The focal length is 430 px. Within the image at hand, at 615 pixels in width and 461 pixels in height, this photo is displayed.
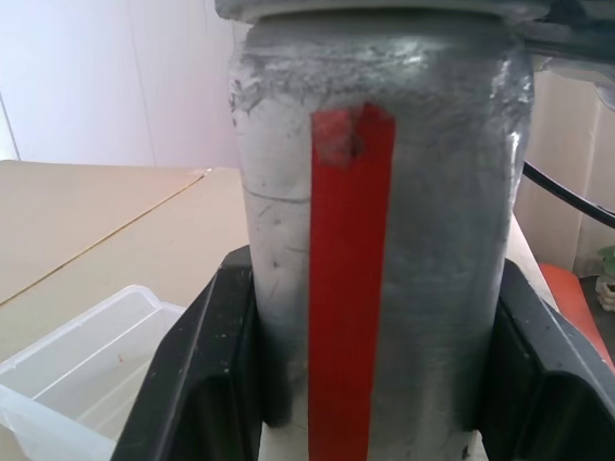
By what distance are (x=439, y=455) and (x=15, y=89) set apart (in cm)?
96.2

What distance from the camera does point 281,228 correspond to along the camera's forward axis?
2.37 inches

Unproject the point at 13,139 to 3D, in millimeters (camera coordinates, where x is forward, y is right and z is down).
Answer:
(798, -547, -170)

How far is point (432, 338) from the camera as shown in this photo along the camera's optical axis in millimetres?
61

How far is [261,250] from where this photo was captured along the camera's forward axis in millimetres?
64

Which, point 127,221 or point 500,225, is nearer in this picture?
point 500,225

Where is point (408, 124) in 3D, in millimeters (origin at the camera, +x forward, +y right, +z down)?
(54, 13, -14)

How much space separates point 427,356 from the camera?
62 mm

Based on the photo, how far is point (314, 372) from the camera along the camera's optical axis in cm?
6.3

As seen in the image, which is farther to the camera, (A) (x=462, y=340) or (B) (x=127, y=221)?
(B) (x=127, y=221)

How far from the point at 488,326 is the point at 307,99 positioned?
43 mm

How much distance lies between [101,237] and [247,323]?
0.417 meters

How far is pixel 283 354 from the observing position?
0.067 meters

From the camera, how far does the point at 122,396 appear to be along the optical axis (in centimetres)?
22.7

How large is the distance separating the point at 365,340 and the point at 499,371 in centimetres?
2.3

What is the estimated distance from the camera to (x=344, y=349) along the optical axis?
0.061 metres

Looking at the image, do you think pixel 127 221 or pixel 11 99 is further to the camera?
pixel 11 99

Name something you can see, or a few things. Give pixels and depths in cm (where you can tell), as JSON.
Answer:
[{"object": "silvery jar", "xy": [435, 239], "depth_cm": 5.6}, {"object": "clear plastic box", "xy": [66, 391]}]
